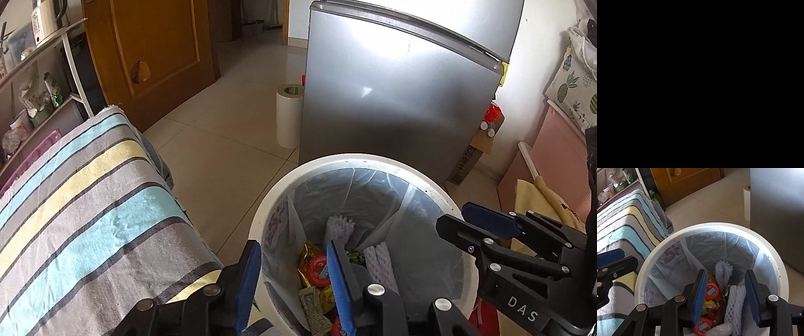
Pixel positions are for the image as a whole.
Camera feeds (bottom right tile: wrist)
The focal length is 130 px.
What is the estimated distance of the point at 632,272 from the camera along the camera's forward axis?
8.98 inches

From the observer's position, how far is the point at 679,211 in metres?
1.19

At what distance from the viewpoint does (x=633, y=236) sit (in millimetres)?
276

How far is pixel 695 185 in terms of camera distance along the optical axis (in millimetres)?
1316

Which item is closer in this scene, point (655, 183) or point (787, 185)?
point (787, 185)

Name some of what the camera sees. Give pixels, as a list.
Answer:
- clear thin liner bag (704,247)

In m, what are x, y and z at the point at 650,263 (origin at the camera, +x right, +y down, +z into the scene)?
(-0.095, 0.022, 0.235)

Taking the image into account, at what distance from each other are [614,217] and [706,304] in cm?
35.5

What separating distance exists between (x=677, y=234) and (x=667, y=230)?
40.0cm

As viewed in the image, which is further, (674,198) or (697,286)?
(674,198)

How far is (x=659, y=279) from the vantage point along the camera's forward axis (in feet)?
0.82

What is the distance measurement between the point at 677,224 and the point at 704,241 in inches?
33.26

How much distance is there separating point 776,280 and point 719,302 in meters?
0.17

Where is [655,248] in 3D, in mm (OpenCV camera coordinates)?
(-89, -5, 249)

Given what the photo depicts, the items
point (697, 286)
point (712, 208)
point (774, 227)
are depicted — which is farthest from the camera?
point (712, 208)

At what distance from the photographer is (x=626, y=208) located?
1.105 ft

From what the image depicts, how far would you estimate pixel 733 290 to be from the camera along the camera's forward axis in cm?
26.1

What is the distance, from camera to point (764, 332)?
118mm
